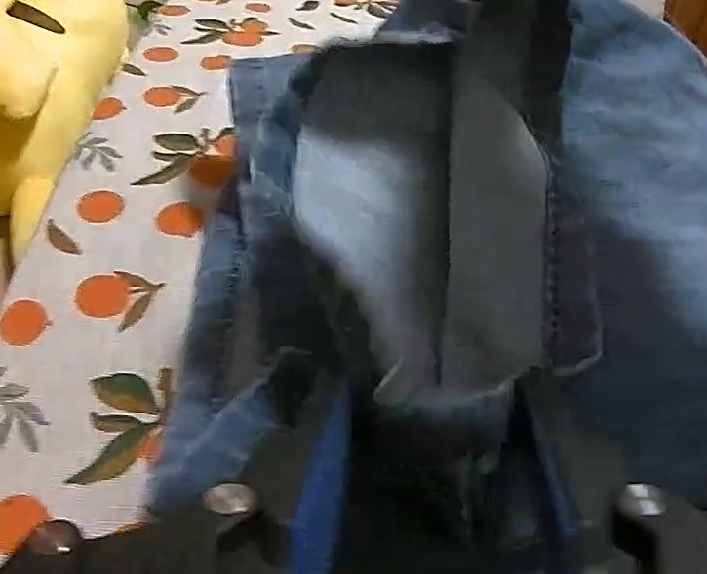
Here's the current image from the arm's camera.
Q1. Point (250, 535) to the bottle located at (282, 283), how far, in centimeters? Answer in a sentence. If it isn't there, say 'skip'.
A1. skip

